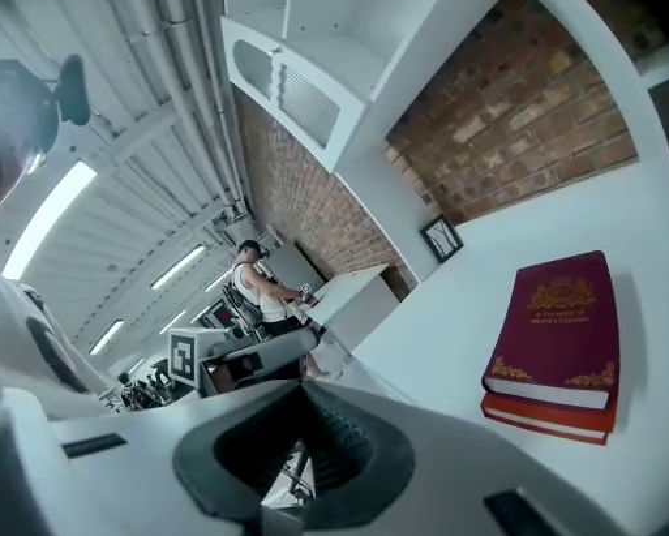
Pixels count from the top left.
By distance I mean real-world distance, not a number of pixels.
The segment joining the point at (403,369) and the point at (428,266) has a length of 0.5 metres.
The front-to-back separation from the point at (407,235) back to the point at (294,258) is 2.0 metres.
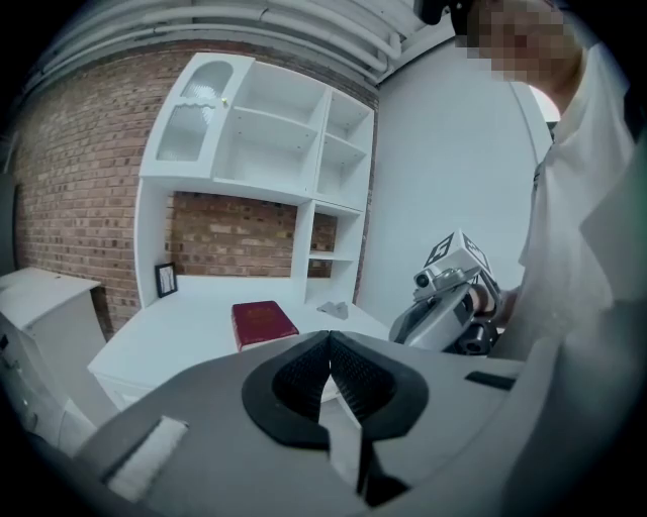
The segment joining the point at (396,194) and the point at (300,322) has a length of 0.9 metres.
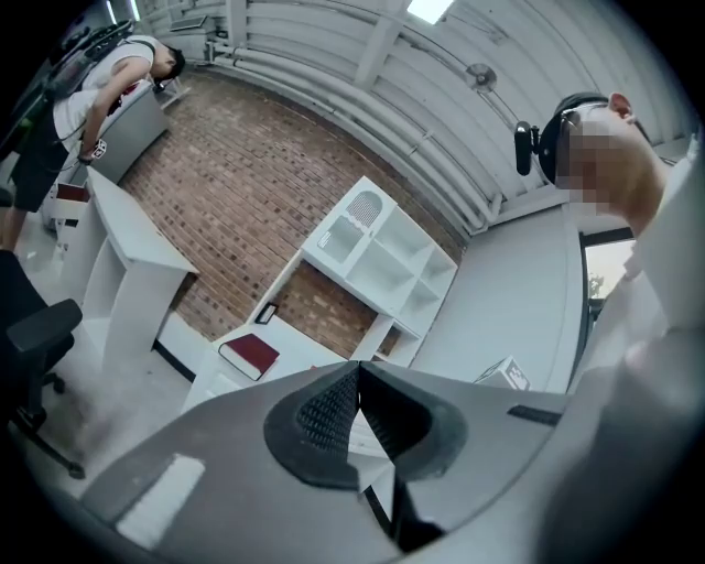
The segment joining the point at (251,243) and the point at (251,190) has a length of 0.4 metres.
